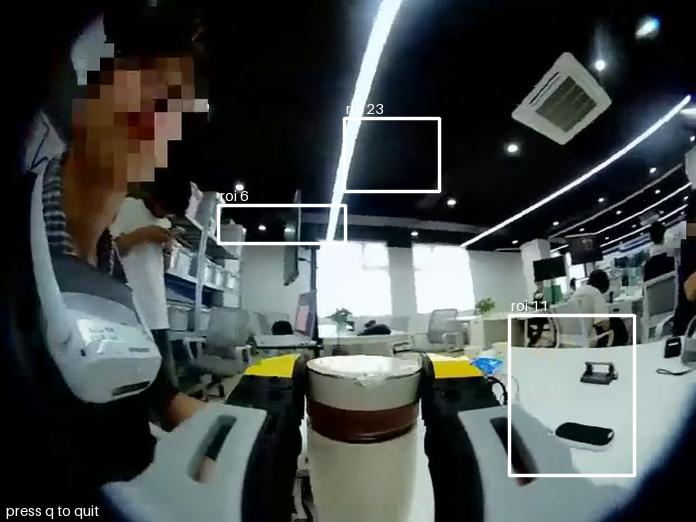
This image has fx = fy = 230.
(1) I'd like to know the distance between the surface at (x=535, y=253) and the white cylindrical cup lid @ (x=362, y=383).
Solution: Approx. 6.10 m.
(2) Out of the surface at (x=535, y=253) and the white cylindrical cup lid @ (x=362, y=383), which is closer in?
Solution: The white cylindrical cup lid @ (x=362, y=383).
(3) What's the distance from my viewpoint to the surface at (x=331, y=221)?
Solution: Approx. 4.05 m.
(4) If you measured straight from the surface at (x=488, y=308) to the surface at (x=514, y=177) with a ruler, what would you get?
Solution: Approx. 2.38 m.
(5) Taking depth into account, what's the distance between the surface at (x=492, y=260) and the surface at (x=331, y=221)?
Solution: Approx. 4.17 m.
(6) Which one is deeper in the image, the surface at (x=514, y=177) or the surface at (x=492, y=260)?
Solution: The surface at (x=492, y=260).
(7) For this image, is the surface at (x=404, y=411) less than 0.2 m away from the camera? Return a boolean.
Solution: True
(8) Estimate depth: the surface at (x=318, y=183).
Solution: Approx. 3.32 m.
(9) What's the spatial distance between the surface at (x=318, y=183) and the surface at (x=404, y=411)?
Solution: Approx. 3.50 m.
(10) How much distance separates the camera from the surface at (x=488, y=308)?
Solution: Approx. 3.73 m.
